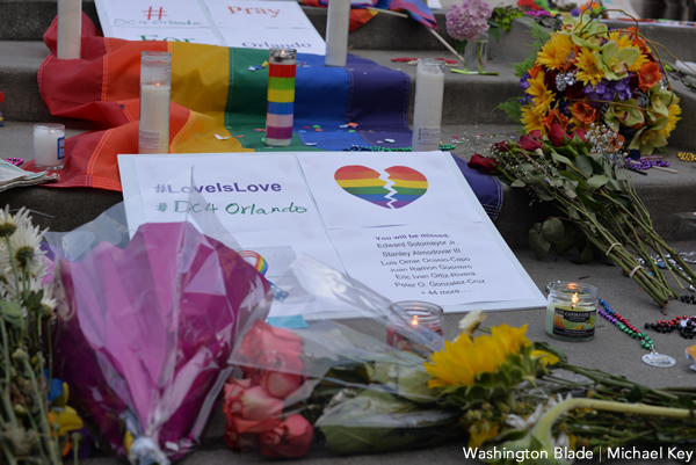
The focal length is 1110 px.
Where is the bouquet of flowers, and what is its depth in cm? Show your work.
Location: (600, 85)
Opposite edges: (522, 64), (680, 109)
Span in the image = sqrt((680 - 522)**2 + (109 - 64)**2) = 164 px
Actual span ~ 30.6 cm
Distance = focal length * actual span / span in the image = 1110 * 30.6 / 164 = 207.1 cm
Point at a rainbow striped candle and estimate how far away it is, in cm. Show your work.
Location: (281, 96)
Opposite edges: (277, 145), (283, 49)
Span in the image = sqrt((283 - 277)**2 + (145 - 49)**2) = 96 px
Actual span ~ 17.1 cm
Distance = focal length * actual span / span in the image = 1110 * 17.1 / 96 = 197.7 cm
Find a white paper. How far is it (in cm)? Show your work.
Location: (432, 262)
Opposite edges: (336, 248), (522, 278)
Span in the image = sqrt((522 - 336)**2 + (278 - 248)**2) = 188 px
Actual span ~ 29.0 cm
Distance = focal length * actual span / span in the image = 1110 * 29.0 / 188 = 171.2 cm
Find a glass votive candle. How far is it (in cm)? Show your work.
Location: (571, 311)
Opposite edges: (571, 283), (572, 340)
Span in the image = sqrt((572 - 571)**2 + (340 - 283)**2) = 57 px
Actual span ~ 8.1 cm
Distance = focal length * actual span / span in the image = 1110 * 8.1 / 57 = 157.7 cm
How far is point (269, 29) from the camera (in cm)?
248.5
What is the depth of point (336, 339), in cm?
132.8
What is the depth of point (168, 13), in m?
2.460
